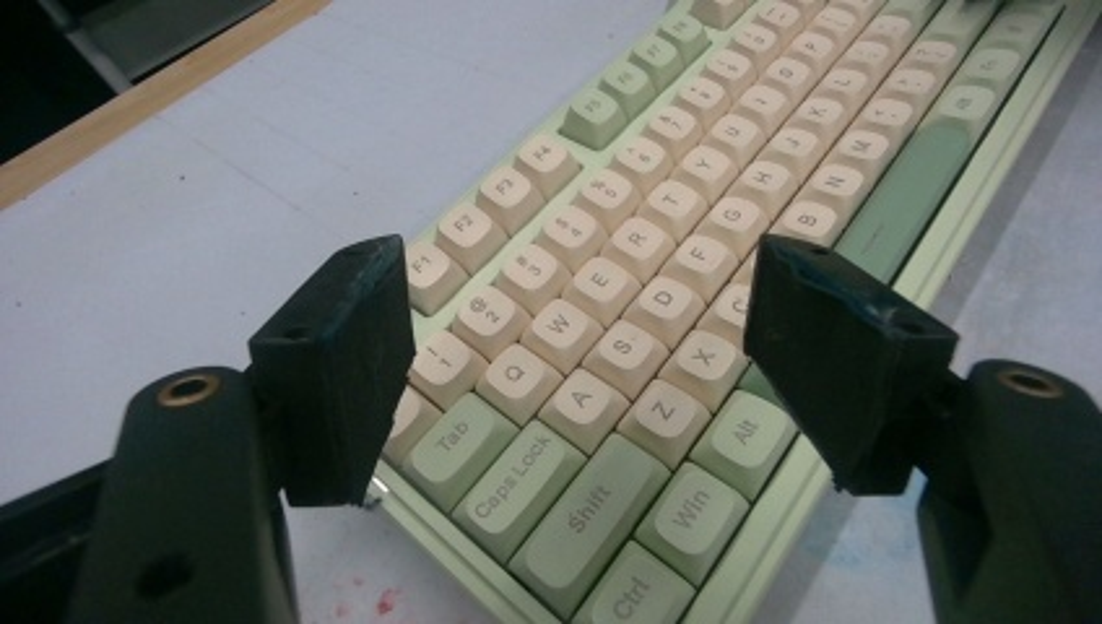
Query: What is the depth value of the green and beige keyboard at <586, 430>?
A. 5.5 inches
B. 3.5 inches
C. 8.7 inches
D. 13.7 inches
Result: A.
